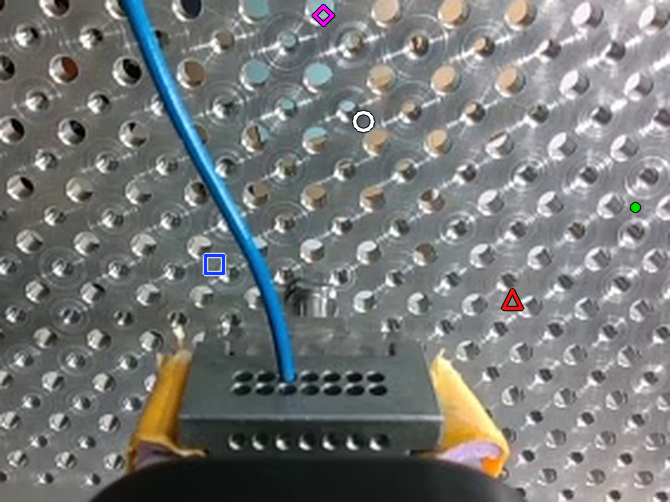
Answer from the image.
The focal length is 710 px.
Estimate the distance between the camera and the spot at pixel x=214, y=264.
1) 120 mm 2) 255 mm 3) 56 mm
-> 2) 255 mm
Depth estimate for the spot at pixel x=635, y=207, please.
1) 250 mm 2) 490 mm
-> 1) 250 mm
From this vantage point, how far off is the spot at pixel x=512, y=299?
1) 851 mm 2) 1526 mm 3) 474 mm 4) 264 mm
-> 4) 264 mm
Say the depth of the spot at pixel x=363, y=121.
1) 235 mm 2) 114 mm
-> 1) 235 mm
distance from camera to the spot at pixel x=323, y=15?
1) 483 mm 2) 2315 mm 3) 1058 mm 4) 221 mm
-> 4) 221 mm
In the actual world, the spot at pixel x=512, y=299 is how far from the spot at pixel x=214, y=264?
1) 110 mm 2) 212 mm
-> 1) 110 mm
